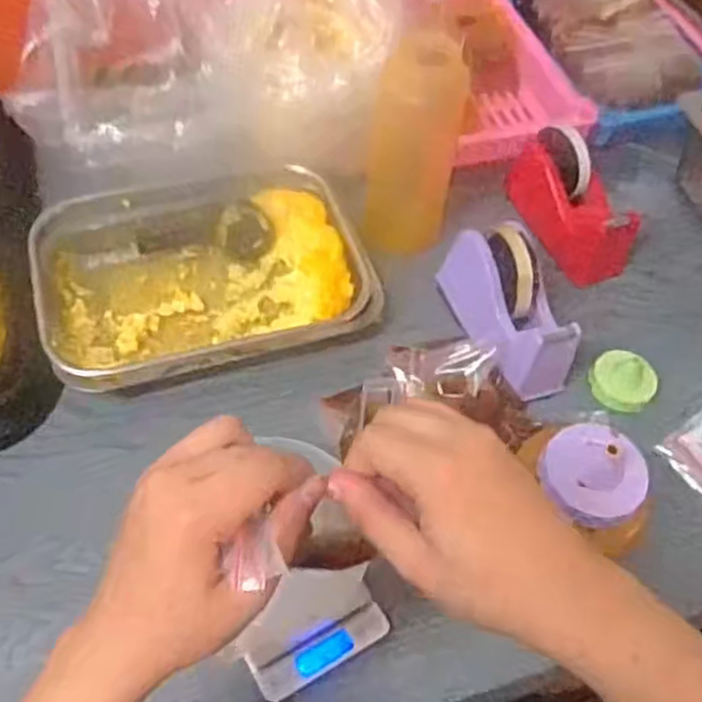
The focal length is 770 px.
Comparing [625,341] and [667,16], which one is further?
[667,16]

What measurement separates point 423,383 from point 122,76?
0.536 m

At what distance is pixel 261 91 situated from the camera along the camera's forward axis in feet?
2.473

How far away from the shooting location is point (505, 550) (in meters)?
0.300

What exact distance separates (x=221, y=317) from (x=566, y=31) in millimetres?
585

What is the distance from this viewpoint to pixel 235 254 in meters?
0.782

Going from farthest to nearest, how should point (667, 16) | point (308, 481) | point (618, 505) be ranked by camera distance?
point (667, 16) > point (618, 505) > point (308, 481)

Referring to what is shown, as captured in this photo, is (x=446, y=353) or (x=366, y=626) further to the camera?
(x=446, y=353)

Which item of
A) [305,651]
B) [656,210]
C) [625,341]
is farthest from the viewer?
[656,210]

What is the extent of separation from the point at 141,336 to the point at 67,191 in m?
0.180

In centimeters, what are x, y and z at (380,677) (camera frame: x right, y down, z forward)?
(2.2, 23.9, 56.0)

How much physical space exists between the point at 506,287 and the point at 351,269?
0.485 feet

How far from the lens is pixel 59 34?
800 mm

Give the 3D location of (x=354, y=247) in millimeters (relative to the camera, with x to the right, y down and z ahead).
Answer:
(4, -100, 742)

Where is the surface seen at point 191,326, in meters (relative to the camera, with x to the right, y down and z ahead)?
(-0.152, -0.024, 0.733)

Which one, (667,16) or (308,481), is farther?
(667,16)

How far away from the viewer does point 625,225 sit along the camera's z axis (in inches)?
29.71

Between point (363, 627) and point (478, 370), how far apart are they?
24.1 centimetres

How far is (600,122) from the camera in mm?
867

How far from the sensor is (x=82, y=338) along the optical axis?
27.49 inches

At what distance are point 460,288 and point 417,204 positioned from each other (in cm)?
10.0

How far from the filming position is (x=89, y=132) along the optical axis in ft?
2.251

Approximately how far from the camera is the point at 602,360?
2.356 ft
